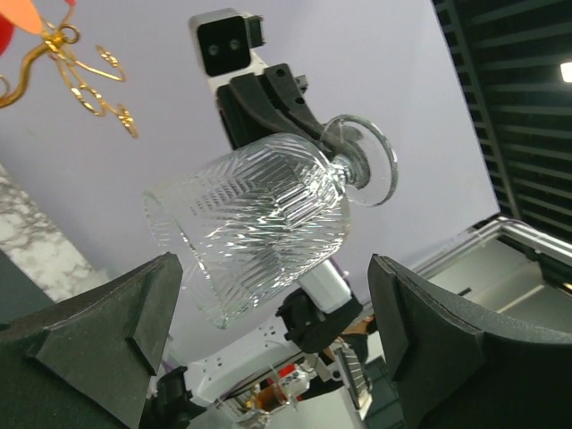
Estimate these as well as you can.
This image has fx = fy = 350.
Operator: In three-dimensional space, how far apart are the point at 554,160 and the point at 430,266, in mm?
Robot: About 2044 mm, straight-line.
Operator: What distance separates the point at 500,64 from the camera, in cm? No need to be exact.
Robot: Roughly 225 cm.
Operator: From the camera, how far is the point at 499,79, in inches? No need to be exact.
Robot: Close to 92 in.
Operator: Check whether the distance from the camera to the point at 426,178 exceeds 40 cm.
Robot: Yep
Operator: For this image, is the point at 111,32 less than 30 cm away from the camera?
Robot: Nope
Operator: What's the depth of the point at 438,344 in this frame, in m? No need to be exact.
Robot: Close to 0.08 m.
